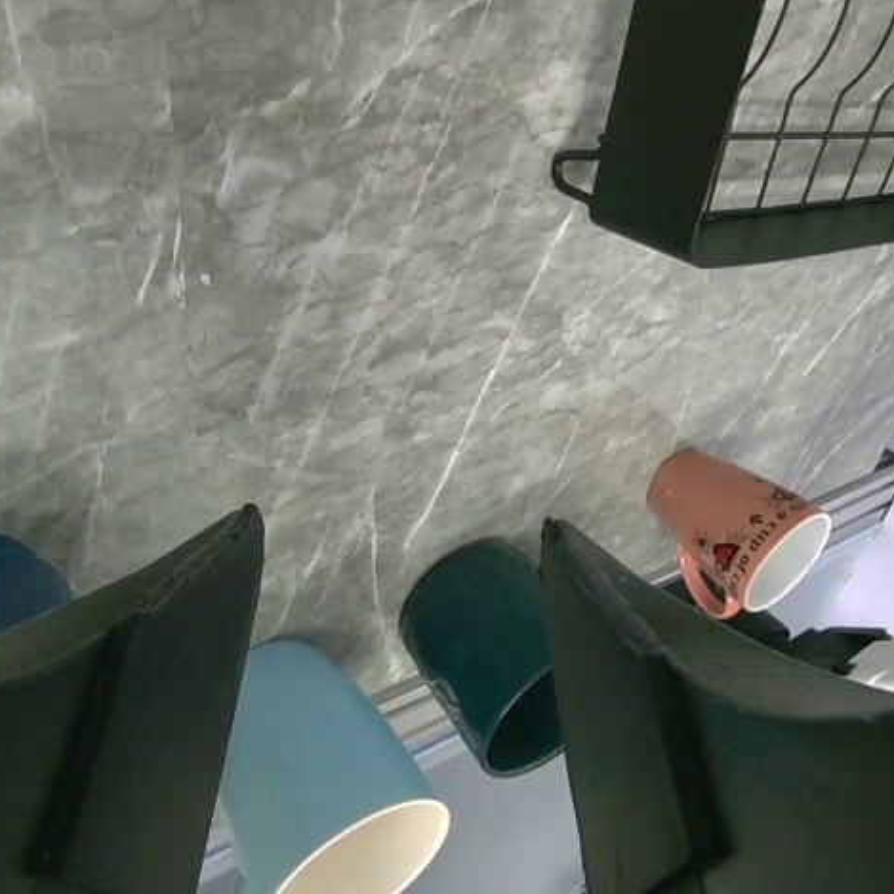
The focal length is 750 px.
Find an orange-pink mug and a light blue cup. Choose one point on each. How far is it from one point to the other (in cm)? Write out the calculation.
Orange-pink mug: at (748, 536), depth ≈ 40.0 cm
Light blue cup: at (332, 812), depth ≈ 27.3 cm
Difference across the image ≈ 22.4 cm
Depth difference = 40.0 − 27.3 = 12.7 cm
Straight-line distance = √(difference across the image² + depth difference²) = √(22.4² + 12.7²) = 25.7 cm
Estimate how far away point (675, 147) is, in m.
0.241
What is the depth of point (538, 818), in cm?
65.9
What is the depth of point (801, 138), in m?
0.356
